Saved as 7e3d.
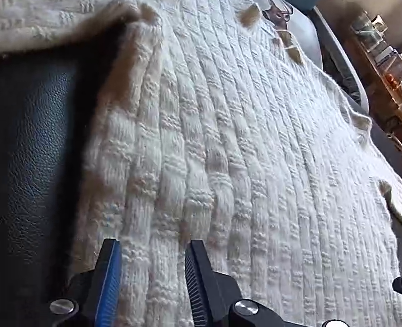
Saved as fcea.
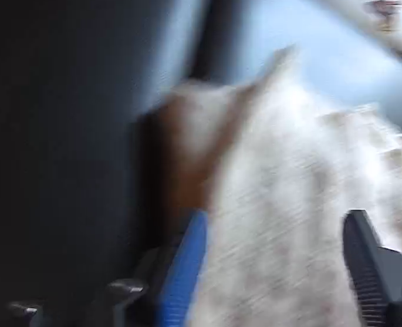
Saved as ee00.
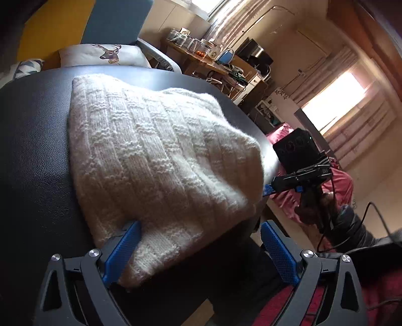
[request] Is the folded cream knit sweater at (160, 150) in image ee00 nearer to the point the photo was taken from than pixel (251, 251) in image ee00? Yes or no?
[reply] Yes.
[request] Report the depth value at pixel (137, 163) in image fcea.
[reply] I'd say 23.2 centimeters.
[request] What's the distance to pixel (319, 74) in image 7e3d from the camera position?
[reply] The depth is 46.0 centimeters.
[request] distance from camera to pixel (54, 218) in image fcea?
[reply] That's 19.4 centimeters.
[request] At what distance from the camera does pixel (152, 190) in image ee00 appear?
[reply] About 12.5 centimeters.
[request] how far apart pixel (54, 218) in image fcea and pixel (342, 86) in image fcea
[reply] Around 32.5 centimeters, point to point.
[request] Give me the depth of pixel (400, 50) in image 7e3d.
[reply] Close to 148.6 centimeters.
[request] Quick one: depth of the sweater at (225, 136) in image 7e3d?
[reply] Estimated at 21.7 centimeters.
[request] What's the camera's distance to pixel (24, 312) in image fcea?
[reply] Pixel (24, 312) in image fcea sits about 7.8 centimeters away.
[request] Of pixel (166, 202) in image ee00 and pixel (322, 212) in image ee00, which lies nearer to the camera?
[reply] The nearer one is pixel (166, 202) in image ee00.
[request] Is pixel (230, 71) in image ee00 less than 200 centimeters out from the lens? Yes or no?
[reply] Yes.
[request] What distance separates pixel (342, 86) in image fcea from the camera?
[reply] About 37.5 centimeters from the camera.
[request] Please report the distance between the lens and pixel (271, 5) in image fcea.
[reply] The depth is 37.4 centimeters.
